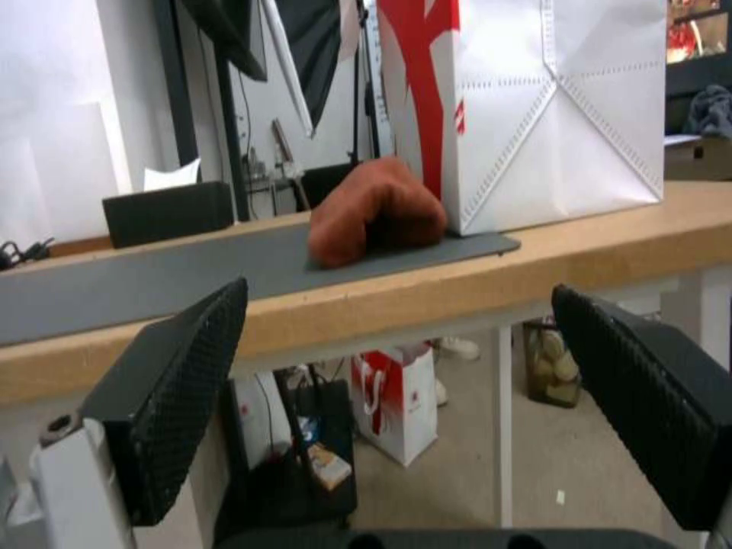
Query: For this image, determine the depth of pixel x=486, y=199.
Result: roughly 0.337 m
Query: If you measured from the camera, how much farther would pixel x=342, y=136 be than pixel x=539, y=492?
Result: roughly 1.647 m
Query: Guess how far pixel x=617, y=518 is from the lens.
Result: roughly 1.045 m
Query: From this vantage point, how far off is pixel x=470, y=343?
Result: roughly 1.982 m
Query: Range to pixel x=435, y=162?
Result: roughly 0.369 m
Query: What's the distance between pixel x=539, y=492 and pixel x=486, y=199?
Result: roughly 1.087 m
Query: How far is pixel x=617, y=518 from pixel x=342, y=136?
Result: roughly 2.377 m
